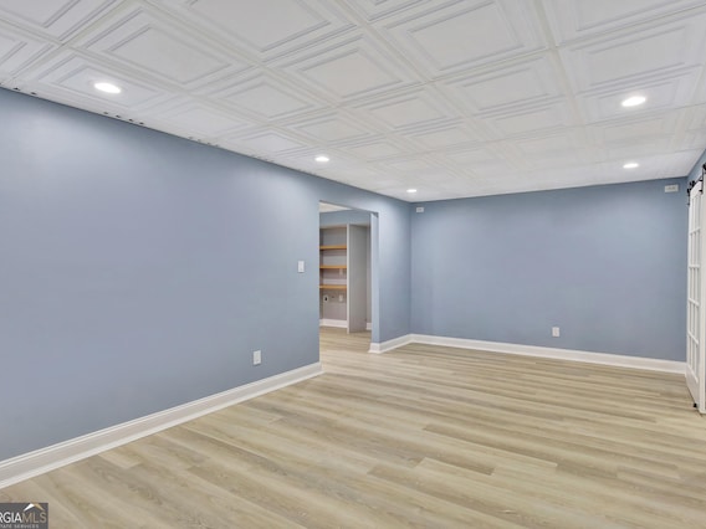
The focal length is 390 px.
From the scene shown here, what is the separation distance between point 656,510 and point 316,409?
2.54 meters

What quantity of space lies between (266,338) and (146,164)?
6.60 ft

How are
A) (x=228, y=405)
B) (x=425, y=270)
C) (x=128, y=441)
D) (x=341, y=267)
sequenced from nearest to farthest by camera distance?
(x=128, y=441) < (x=228, y=405) < (x=425, y=270) < (x=341, y=267)

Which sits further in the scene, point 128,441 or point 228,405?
point 228,405

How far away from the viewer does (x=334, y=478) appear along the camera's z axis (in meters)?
2.44

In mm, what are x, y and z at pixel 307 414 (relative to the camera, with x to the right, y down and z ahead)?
(-402, 1340, 3523)

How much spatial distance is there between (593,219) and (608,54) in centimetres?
387

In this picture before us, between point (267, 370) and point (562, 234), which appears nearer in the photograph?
point (267, 370)

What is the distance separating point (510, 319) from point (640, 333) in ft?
5.34

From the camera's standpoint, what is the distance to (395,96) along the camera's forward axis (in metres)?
2.52

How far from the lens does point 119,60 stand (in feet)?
7.03

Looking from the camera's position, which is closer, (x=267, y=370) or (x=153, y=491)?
(x=153, y=491)

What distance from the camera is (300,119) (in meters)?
2.97

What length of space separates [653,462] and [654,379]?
7.94 ft

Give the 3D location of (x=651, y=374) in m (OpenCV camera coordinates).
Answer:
(3.63, 1.34, 4.63)

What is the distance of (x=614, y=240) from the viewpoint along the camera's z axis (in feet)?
16.8

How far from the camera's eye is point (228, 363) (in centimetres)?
380

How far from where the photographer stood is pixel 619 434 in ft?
9.82

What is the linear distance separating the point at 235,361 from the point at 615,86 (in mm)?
3753

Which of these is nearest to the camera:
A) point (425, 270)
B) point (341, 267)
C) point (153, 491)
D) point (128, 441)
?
point (153, 491)

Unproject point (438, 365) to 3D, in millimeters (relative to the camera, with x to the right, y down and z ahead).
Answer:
(1138, 1348, 5178)

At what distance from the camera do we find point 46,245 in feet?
8.70

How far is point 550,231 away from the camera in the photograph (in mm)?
5573
